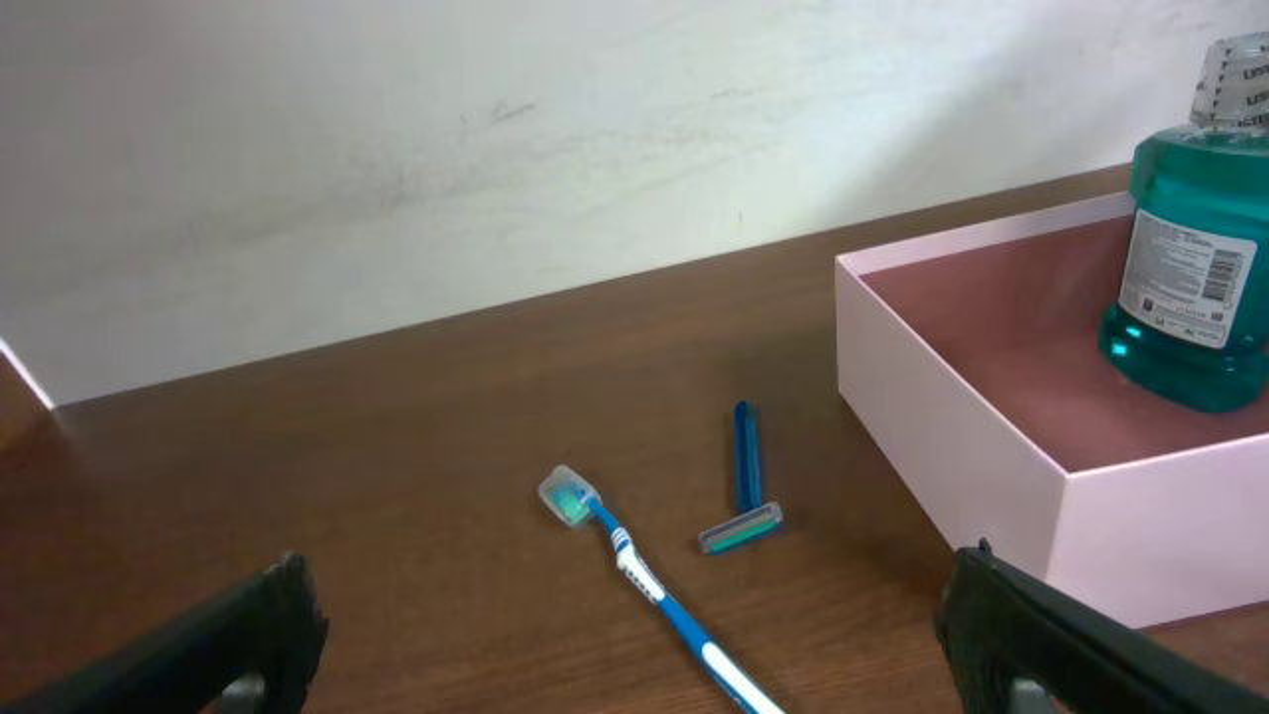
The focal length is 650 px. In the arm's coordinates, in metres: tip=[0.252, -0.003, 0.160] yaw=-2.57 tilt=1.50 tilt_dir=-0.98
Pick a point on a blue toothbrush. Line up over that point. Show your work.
Blue toothbrush: pixel (570, 496)
Spot straight below the gripper: below the picture
Gap right in the picture: about -0.068 m
Gap up in the picture: about 0.202 m
Picture right, in the arm's axes = (cos(yaw), sin(yaw)) = (cos(-2.57), sin(-2.57)) = (-0.841, -0.541)
Picture up, in the arm's axes = (-sin(yaw), cos(yaw)) = (0.541, -0.841)
Move = gap right * picture right + gap up * picture up = -0.068 * (-0.841, -0.541) + 0.202 * (0.541, -0.841) = (0.166, -0.133) m
Goal = tip + move = (0.252, -0.003) + (0.166, -0.133) = (0.418, -0.136) m
Length of the move = sqrt(0.166^2 + (-0.133)^2) = 0.213 m
Lined up to begin with (within 0.02 m)? 0.213 >= 0.02, so no
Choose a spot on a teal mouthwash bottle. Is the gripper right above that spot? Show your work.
Teal mouthwash bottle: pixel (1186, 318)
Spot straight below the gripper: below the picture
Gap right in the picture: about 0.258 m
Gap up in the picture: about 0.223 m
Picture right, in the arm's axes = (cos(yaw), sin(yaw)) = (cos(-2.57), sin(-2.57)) = (-0.841, -0.541)
Picture up, in the arm's axes = (-sin(yaw), cos(yaw)) = (0.541, -0.841)
Move = gap right * picture right + gap up * picture up = 0.258 * (-0.841, -0.541) + 0.223 * (0.541, -0.841) = (-0.096, -0.327) m
Goal = tip + move = (0.252, -0.003) + (-0.096, -0.327) = (0.156, -0.330) m
Length of the move = sqrt((-0.096)^2 + (-0.327)^2) = 0.341 m
Lined up (within 0.02 m)? 0.341 >= 0.02, so no
